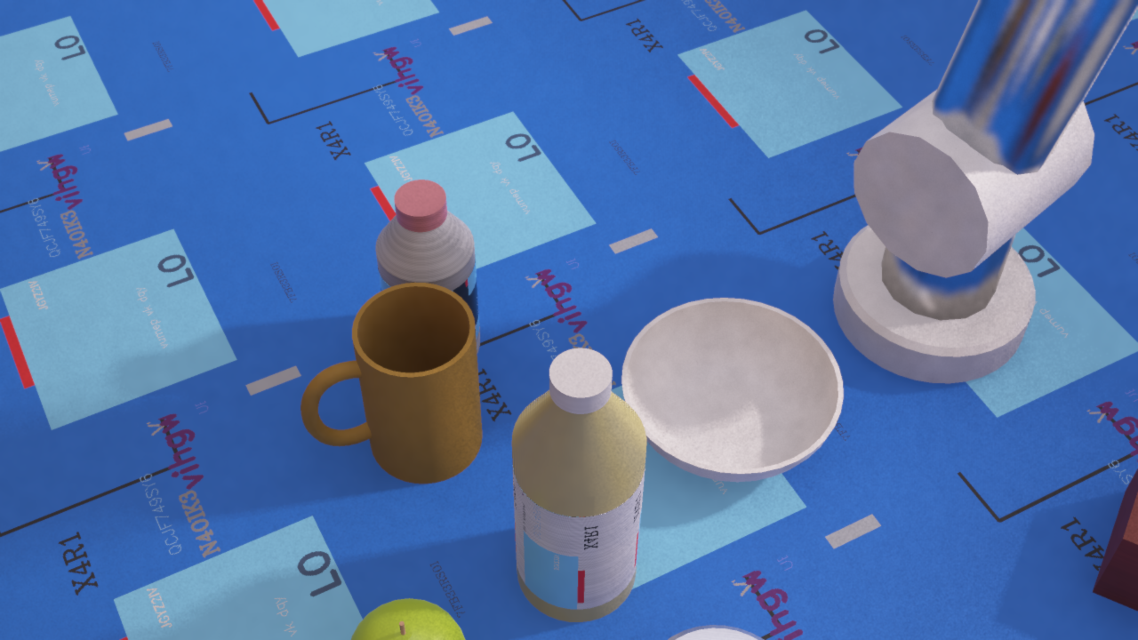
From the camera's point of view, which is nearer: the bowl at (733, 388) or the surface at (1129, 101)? bowl at (733, 388)
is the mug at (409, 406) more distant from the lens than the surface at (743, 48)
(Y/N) N
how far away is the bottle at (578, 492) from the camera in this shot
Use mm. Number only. 711
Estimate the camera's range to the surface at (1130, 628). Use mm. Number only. 810
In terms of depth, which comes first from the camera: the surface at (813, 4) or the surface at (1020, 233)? surface at (1020, 233)
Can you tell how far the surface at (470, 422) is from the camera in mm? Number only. 849
